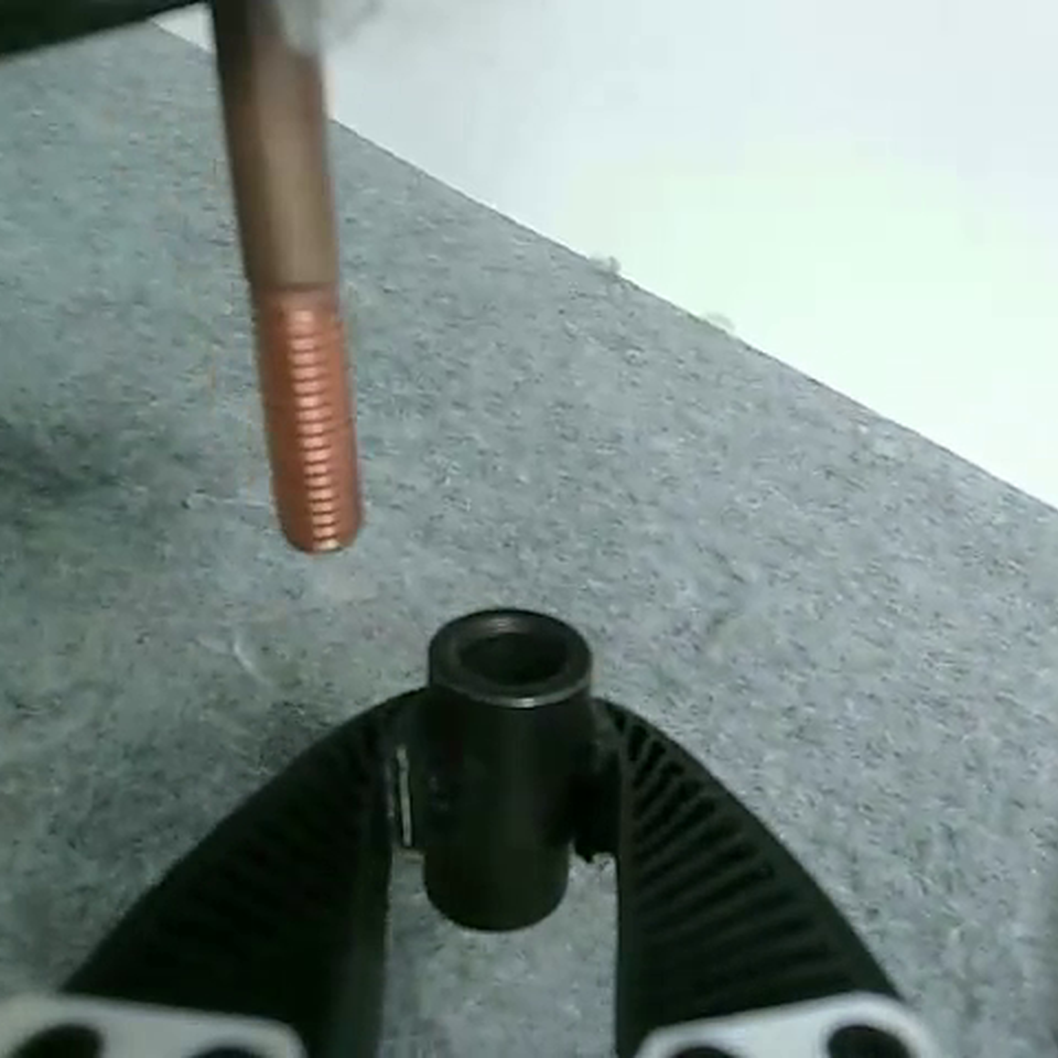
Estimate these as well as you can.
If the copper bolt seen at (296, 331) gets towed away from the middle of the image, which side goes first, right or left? left
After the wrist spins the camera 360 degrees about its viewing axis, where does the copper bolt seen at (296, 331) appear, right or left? left
